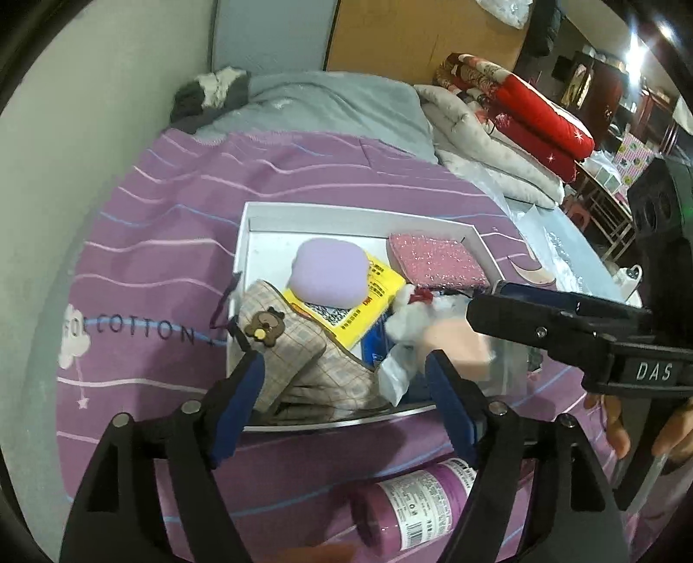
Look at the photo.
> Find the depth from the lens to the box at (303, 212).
9.6 inches
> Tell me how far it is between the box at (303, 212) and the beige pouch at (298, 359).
5.8 inches
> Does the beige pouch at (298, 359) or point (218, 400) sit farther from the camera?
The beige pouch at (298, 359)
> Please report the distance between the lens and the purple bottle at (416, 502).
4.3 inches
